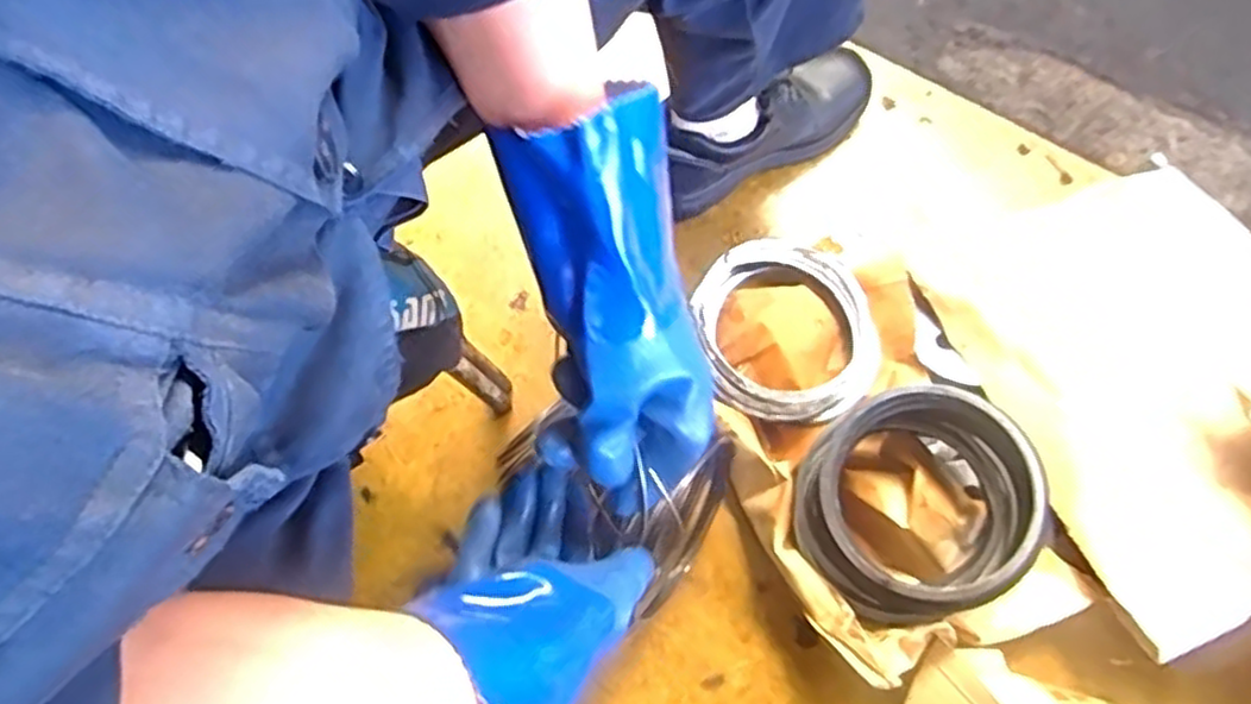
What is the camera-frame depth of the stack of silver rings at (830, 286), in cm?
76.1
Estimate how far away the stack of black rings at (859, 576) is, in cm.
65.0
